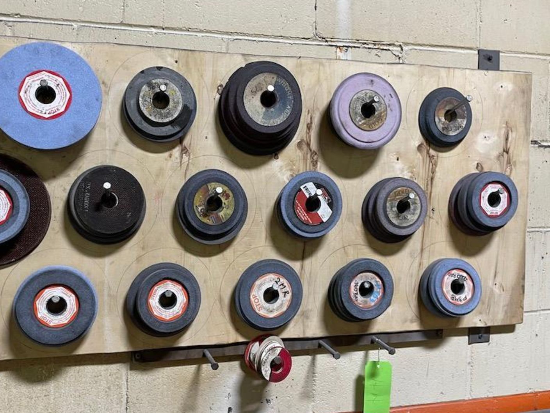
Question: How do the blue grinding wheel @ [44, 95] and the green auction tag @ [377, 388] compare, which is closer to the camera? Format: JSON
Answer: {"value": "blue grinding wheel"}

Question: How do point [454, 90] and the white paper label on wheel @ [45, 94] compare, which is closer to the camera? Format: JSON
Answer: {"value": "white paper label on wheel @ [45, 94]"}

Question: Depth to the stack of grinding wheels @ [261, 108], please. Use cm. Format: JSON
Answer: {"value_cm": 136.9}

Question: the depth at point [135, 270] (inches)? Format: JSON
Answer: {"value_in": 54.4}

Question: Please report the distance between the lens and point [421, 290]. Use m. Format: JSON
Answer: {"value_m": 1.527}

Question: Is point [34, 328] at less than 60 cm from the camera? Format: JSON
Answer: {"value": false}

